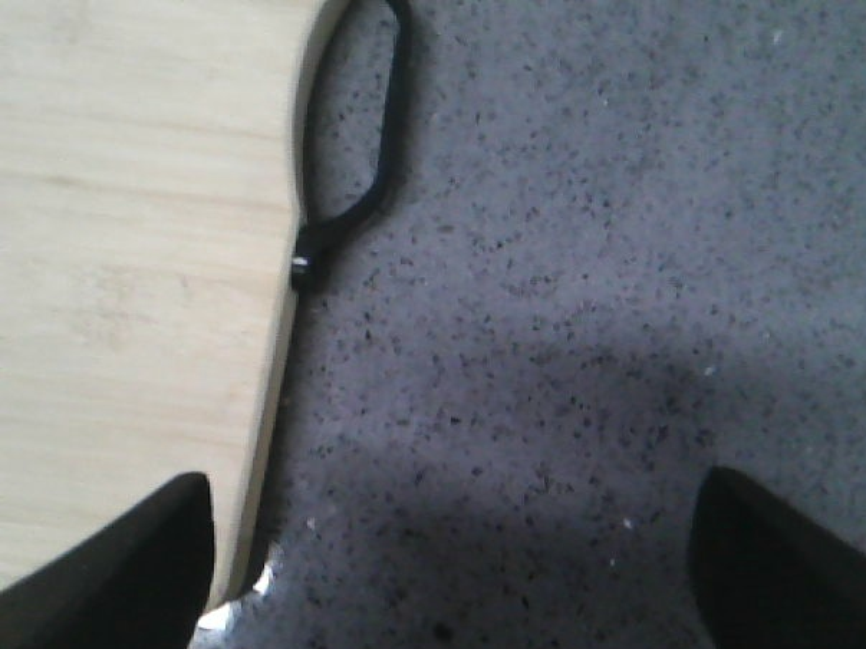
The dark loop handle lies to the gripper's left.
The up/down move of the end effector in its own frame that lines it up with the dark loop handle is 3.1 cm up.
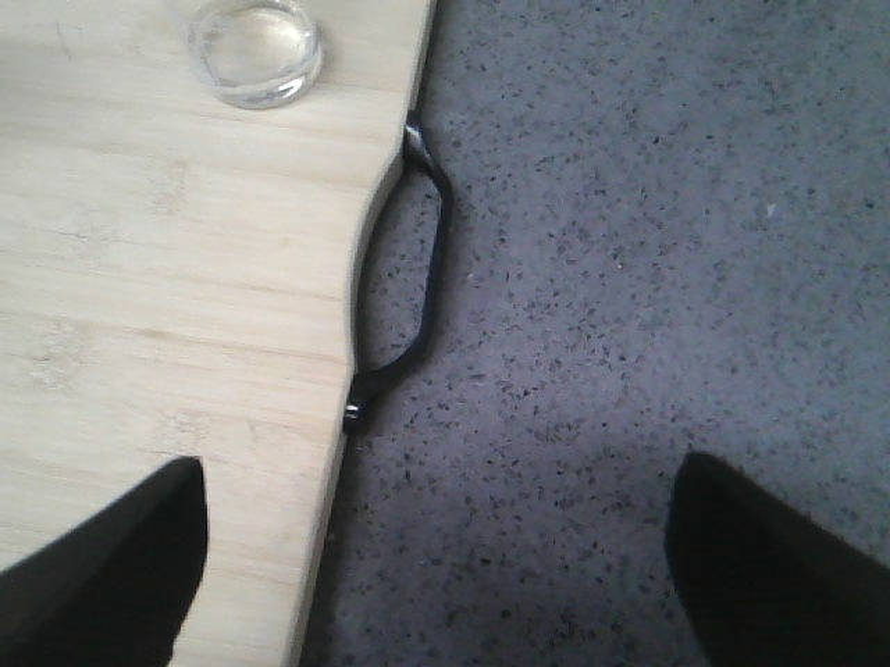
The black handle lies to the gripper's left.
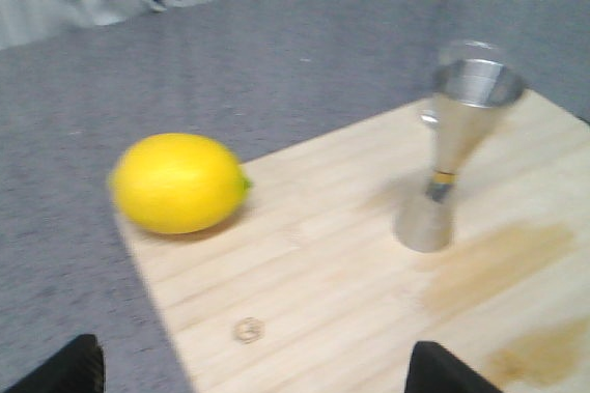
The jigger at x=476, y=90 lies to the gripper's right.
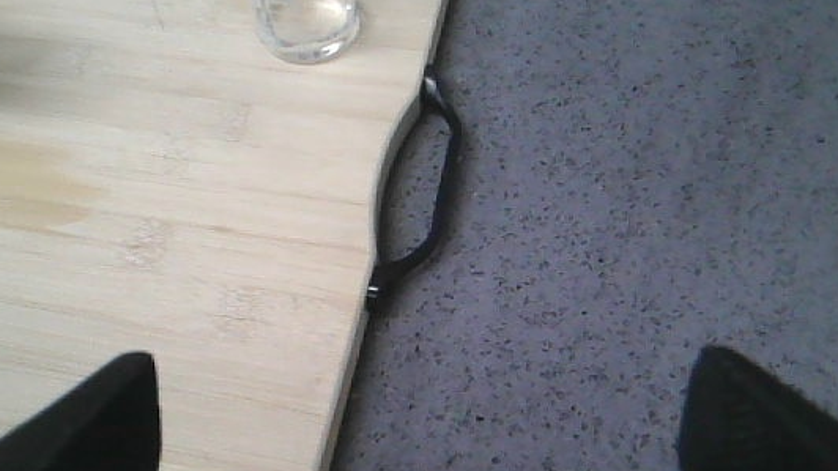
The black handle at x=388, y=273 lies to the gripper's left.
